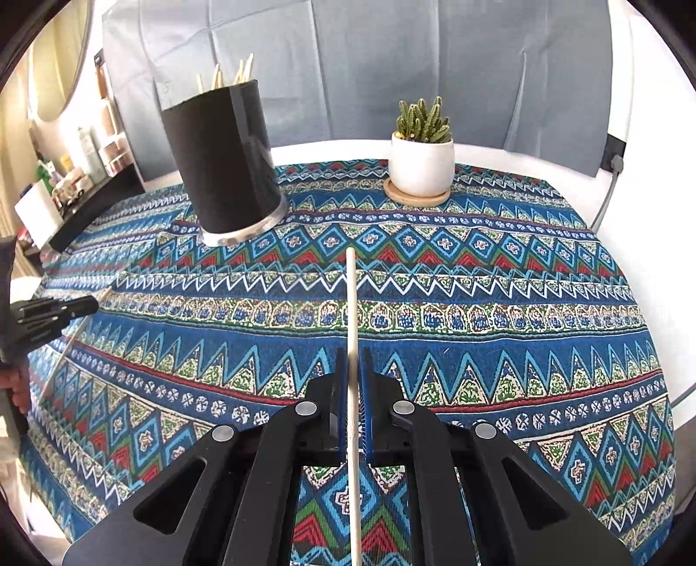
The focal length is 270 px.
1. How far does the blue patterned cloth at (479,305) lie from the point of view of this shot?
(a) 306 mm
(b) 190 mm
b
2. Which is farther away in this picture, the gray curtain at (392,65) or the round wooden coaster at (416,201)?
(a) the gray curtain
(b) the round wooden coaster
a
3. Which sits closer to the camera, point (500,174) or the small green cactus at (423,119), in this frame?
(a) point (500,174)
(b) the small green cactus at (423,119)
b
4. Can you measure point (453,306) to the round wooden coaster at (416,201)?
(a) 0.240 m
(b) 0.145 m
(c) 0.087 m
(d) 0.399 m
b
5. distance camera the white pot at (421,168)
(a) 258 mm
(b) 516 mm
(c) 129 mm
a
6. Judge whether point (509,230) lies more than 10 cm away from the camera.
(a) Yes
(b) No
a
